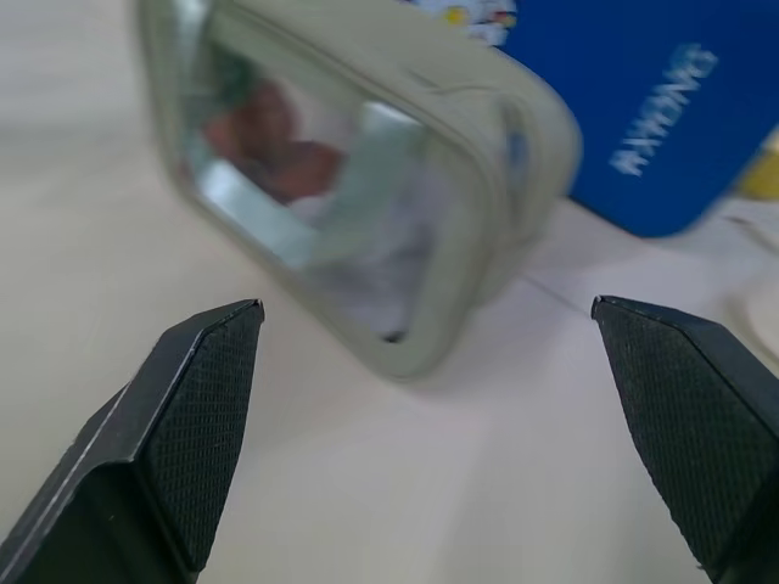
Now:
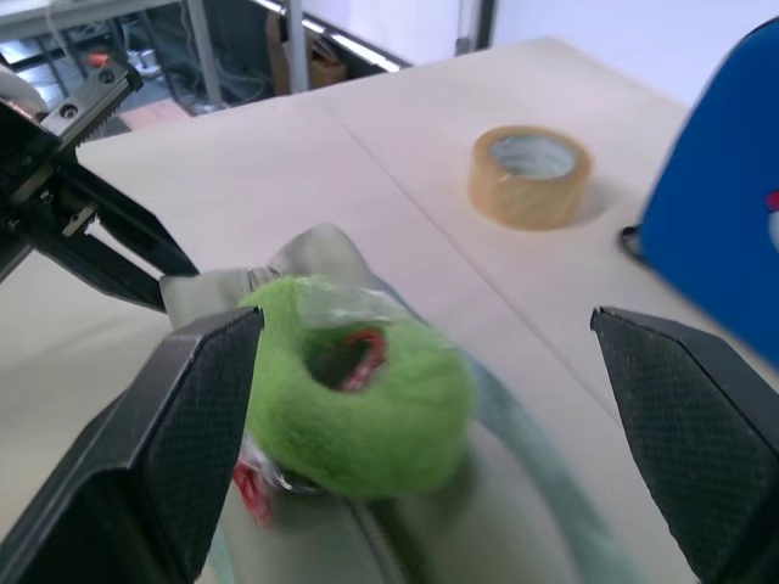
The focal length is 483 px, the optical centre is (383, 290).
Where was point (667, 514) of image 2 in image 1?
on the gripper
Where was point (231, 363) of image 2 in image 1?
on the gripper
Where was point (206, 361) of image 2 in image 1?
on the gripper
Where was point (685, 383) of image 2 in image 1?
on the gripper
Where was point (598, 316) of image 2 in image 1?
on the gripper
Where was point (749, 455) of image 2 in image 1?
on the gripper
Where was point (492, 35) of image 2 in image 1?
out of view
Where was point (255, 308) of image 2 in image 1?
on the gripper
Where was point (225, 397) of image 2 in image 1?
on the gripper
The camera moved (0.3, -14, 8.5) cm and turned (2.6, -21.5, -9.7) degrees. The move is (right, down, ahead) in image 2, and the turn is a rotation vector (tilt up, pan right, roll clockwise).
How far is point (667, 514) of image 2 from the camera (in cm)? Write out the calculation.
Same point in image 1: it moves with the camera, so can't triangulate
Estimated depth ≈ 7.6 cm
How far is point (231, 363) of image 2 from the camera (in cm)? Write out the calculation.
Same point in image 1: it moves with the camera, so can't triangulate
Estimated depth ≈ 8.4 cm
